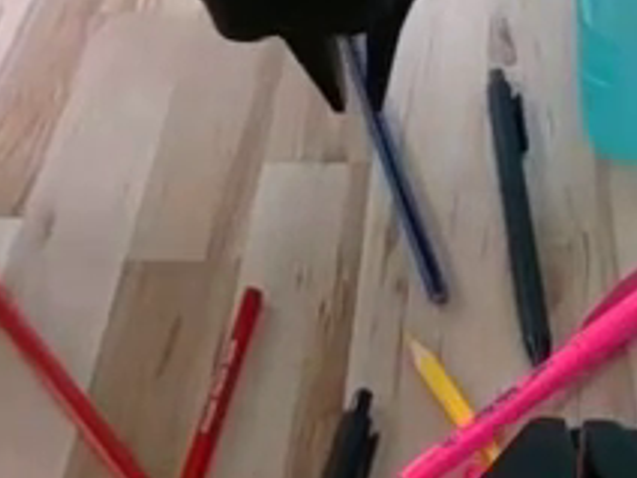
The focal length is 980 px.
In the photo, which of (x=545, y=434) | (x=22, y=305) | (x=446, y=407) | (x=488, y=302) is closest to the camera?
(x=545, y=434)

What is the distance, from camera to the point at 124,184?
1.326 feet

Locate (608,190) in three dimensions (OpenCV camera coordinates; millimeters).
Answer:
(113, -19, 369)

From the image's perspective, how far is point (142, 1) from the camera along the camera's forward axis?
1.548ft

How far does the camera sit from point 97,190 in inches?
15.89

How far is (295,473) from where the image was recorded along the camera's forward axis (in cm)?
31.7

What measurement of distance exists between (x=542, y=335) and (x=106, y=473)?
151mm

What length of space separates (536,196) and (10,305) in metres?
0.197

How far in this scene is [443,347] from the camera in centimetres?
33.7

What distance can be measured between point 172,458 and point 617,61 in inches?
7.93

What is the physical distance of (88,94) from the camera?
0.439 metres

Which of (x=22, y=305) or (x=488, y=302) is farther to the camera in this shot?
(x=22, y=305)

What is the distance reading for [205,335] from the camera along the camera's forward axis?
354 mm

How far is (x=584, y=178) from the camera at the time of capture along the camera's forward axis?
37.4 cm

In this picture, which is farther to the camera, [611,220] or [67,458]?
[611,220]

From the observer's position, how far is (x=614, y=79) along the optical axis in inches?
13.33

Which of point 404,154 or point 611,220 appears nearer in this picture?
point 611,220

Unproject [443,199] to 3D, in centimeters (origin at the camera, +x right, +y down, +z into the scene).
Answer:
(4.9, -1.5, 37.7)

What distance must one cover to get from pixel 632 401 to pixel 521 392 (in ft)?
0.130

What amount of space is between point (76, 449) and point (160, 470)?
3.0 centimetres

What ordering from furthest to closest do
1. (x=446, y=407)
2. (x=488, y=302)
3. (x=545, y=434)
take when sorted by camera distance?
(x=488, y=302)
(x=446, y=407)
(x=545, y=434)

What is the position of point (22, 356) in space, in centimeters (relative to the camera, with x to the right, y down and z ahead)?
(-10.0, 4.2, 36.0)

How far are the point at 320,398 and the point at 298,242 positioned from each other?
68 millimetres
